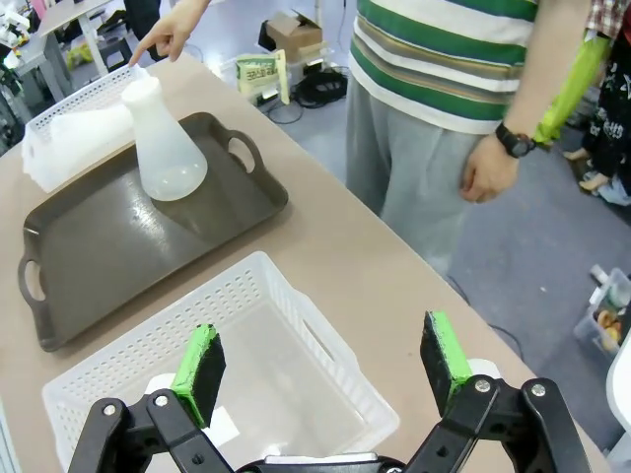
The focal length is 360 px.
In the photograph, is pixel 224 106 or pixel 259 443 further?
pixel 224 106

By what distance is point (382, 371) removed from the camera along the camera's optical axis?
0.355 metres

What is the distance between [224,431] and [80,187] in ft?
1.503

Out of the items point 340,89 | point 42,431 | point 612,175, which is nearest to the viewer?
point 42,431

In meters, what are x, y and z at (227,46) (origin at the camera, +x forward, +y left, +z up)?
(2.593, 0.735, 1.638)

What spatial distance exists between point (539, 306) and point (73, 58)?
425.6 cm

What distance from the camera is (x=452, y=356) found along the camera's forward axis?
10.3cm

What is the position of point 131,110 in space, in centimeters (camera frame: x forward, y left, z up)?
(38.2, 22.8, 16.6)

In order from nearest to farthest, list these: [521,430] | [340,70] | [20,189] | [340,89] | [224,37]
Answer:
[521,430] < [20,189] < [340,89] < [340,70] < [224,37]

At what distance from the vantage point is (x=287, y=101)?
1921 mm

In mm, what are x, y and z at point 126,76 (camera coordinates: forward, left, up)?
(649, 416, 369)

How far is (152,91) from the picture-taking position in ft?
1.232

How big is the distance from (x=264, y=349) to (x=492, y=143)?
40.7 centimetres

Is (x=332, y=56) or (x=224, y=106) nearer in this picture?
(x=224, y=106)

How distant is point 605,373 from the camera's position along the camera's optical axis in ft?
3.410

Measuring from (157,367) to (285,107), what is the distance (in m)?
1.933

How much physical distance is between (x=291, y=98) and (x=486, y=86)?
182.0cm

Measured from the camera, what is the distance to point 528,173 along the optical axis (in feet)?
5.341

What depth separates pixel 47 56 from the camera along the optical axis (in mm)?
1613

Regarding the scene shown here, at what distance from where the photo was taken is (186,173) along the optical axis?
0.477m

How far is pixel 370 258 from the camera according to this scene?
1.423 ft

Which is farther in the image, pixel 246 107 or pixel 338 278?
pixel 246 107

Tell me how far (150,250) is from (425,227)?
0.512 m
